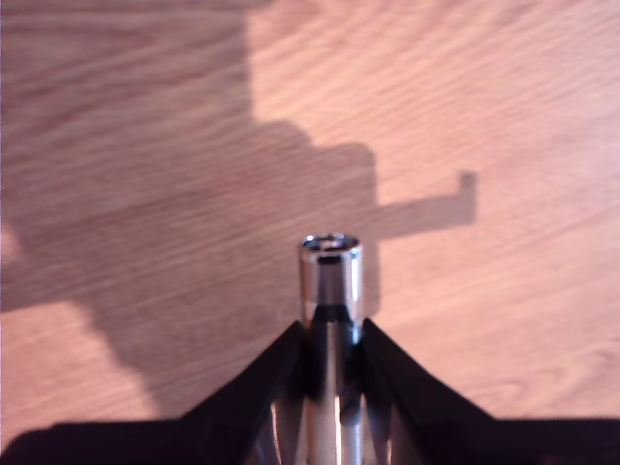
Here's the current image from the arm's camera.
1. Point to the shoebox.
not in this picture
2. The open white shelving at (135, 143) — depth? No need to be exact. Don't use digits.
not found
3. Compare the depth of the surface at (520, 193) and the pointer at (331, 276). Which is farther?
the surface at (520, 193)
